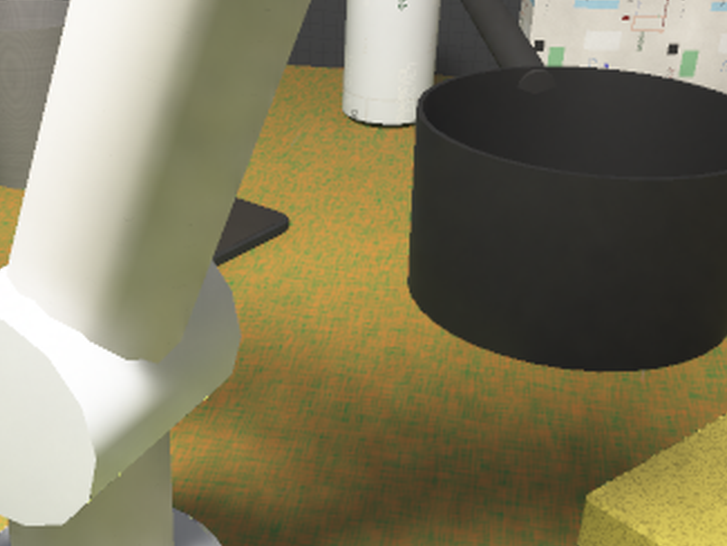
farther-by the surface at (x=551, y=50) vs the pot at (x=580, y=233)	31.4cm
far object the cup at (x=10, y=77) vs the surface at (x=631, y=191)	the cup at (x=10, y=77)
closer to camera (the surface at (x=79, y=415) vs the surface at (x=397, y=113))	the surface at (x=79, y=415)
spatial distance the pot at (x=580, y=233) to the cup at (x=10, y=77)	35.2cm
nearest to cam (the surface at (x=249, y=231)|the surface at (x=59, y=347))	the surface at (x=59, y=347)
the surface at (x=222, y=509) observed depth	41.0cm
